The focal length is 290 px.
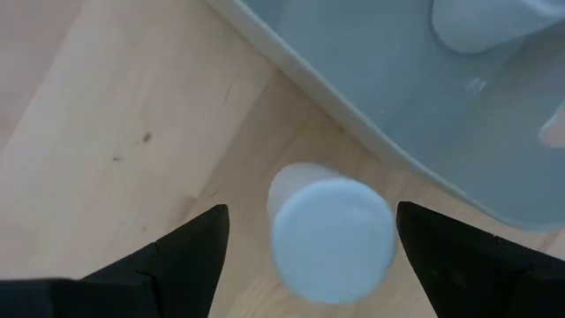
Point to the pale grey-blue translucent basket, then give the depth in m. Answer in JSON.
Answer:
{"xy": [354, 105], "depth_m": 0.147}

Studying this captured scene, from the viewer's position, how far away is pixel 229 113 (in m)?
0.145

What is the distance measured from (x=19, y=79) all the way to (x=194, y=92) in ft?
0.270

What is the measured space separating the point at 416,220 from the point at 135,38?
147 millimetres

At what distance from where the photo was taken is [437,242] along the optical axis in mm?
82

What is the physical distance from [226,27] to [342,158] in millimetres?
89

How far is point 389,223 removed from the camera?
8.0 centimetres

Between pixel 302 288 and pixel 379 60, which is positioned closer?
pixel 302 288

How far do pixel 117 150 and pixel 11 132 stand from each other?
0.050 metres

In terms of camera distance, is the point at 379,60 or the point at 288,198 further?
the point at 379,60

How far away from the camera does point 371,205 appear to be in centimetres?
7.9

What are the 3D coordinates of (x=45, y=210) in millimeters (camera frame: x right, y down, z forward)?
(-121, 25, 143)

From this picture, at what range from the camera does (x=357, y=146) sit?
0.152m

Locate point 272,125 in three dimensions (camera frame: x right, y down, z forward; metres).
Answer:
(-0.006, -0.019, 0.148)

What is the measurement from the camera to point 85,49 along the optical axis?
0.137 m

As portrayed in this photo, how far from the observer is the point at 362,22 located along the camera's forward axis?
5.68 inches

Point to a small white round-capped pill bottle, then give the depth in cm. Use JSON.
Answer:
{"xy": [331, 234], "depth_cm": 7.9}

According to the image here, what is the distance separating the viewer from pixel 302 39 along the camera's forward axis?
14.3 centimetres

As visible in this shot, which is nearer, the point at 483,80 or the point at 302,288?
the point at 302,288
